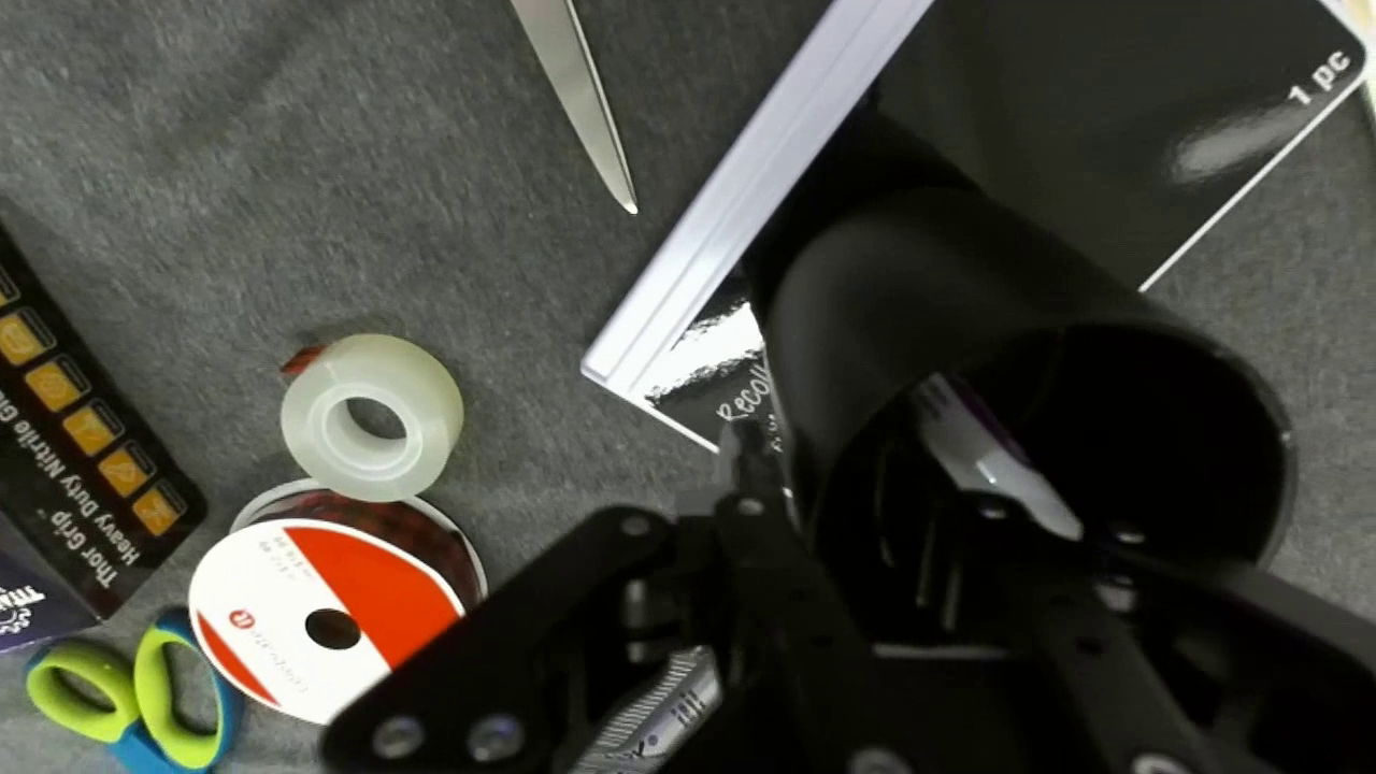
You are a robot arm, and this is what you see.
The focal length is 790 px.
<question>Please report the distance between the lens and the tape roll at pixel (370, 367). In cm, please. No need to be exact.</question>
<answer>The tape roll at pixel (370, 367) lies at roughly 25 cm from the camera.</answer>
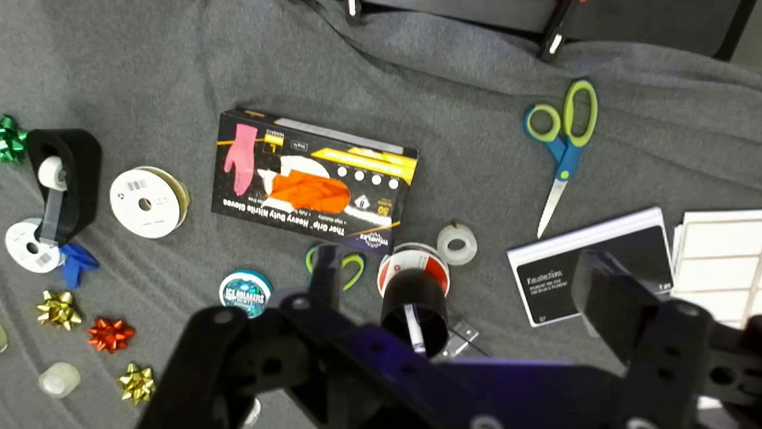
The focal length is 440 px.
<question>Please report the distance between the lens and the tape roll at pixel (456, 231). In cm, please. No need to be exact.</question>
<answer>The tape roll at pixel (456, 231) lies at roughly 59 cm from the camera.</answer>
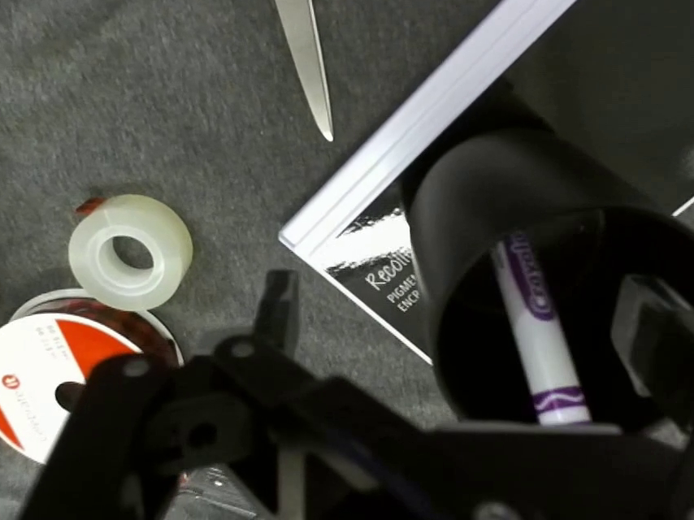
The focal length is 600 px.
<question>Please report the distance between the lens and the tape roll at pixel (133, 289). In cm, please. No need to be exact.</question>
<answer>The tape roll at pixel (133, 289) lies at roughly 29 cm from the camera.</answer>
